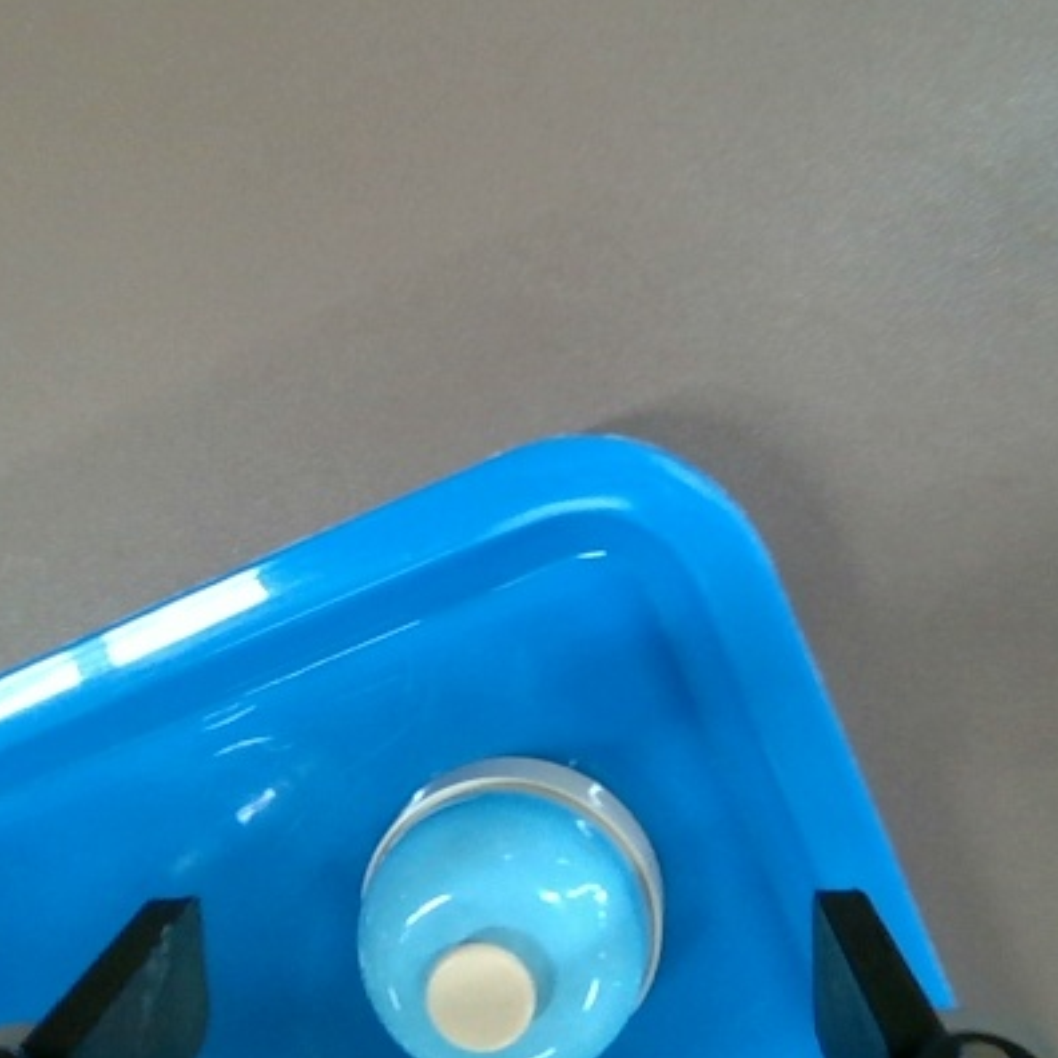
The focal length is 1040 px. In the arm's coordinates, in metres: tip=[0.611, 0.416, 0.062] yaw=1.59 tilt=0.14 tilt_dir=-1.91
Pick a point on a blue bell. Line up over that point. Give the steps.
Blue bell: pixel (514, 923)
Where the gripper would land: (541, 834)
Gap right in the picture: about -0.004 m
Gap up in the picture: about -0.014 m
Picture right, in the arm's axes = (cos(yaw), sin(yaw)) = (cos(1.59), sin(1.59)) = (-0.019, 1.000)
Picture up, in the arm's axes = (-sin(yaw), cos(yaw)) = (-1.000, -0.019)
Move = gap right * picture right + gap up * picture up = -0.004 * (-0.019, 1.000) + (-0.014) * (-1.000, -0.019) = (0.014, -0.004) m
New position = tip + move = (0.611, 0.416) + (0.014, -0.004) = (0.625, 0.412) m
Distance to move = sqrt(0.014^2 + (-0.004)^2) = 0.015 m
Already lined up (within 0.02 m)? 0.015 < 0.02, so yes
